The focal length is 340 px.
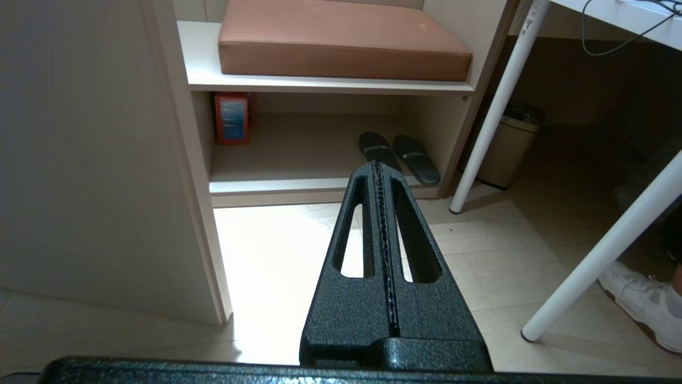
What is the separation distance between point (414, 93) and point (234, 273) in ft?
2.292

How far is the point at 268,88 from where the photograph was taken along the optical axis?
0.869 meters

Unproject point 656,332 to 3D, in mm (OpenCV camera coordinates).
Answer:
(824, 359, 895)

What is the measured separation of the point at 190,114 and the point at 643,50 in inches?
77.81

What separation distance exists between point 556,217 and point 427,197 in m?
0.461

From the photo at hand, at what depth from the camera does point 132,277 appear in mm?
724

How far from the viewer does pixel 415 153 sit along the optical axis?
1.270 m

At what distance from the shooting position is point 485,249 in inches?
43.12

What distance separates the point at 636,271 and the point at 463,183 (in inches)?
23.54

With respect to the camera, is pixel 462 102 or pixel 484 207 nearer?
pixel 462 102

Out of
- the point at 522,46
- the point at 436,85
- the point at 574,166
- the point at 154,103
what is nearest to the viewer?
the point at 154,103

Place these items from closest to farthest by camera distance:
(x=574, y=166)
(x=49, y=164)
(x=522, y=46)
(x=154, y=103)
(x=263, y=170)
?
(x=154, y=103)
(x=49, y=164)
(x=522, y=46)
(x=263, y=170)
(x=574, y=166)

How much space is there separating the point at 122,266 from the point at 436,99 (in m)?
1.032

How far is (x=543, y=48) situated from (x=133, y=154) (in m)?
1.634

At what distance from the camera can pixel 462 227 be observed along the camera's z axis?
1.155 metres

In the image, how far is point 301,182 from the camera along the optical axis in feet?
3.816

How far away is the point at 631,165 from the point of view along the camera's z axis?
4.882ft

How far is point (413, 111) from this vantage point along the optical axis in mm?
1376

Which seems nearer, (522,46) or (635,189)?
(522,46)

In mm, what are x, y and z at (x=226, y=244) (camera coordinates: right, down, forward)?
(-335, 145, 1006)

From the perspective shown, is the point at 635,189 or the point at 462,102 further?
the point at 635,189

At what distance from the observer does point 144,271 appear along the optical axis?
70.5 cm

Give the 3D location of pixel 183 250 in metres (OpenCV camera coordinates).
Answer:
(-0.299, 0.105, 0.651)
